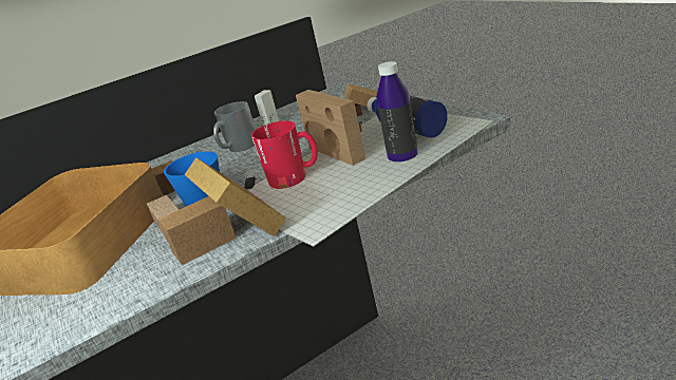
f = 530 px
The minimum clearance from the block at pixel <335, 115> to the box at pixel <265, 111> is 6.0in.
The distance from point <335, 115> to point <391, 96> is 4.2in.
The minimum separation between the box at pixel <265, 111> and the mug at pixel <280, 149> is 8.4in.
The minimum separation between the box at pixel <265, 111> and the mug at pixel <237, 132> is 1.1in.
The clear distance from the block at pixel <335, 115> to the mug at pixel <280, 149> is 1.8in.
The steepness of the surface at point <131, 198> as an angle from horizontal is 90 degrees.
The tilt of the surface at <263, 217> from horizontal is 90 degrees.
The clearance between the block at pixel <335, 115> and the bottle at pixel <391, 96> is 1.5in.
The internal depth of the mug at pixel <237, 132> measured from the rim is 3.0in.
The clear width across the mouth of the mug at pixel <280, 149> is 2.8in.
